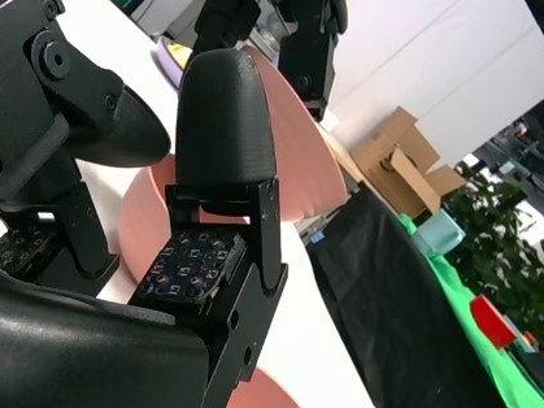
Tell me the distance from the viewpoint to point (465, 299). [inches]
38.6
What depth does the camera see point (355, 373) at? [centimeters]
57.0
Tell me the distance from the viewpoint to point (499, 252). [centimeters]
377.0
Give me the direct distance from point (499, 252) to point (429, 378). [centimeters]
318.1
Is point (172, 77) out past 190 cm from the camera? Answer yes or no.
No.
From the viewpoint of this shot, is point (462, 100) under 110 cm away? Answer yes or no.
No.
